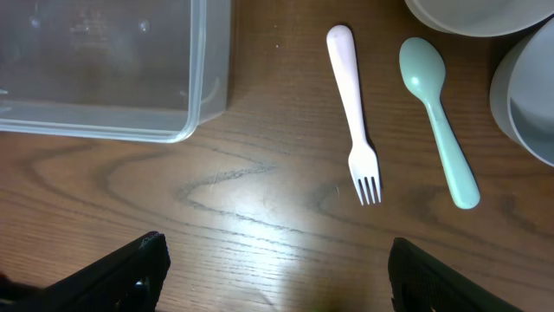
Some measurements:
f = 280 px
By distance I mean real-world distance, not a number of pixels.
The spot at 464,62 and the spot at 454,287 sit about 234 mm from each other.
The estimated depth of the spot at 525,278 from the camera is 262 mm.
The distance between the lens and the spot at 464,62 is 233 mm.
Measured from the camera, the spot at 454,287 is 62 mm away.
